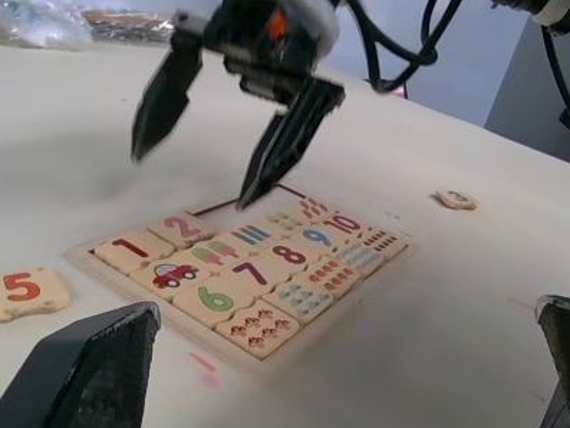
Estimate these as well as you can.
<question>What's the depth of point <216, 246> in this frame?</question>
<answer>About 327 mm.</answer>
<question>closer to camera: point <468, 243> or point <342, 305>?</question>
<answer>Point <342, 305>.</answer>
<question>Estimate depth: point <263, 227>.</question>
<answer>Roughly 363 mm from the viewpoint.</answer>
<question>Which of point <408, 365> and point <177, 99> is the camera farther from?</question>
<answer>The more distant is point <177, 99>.</answer>
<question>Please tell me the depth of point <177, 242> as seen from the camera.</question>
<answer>Maybe 320 mm.</answer>
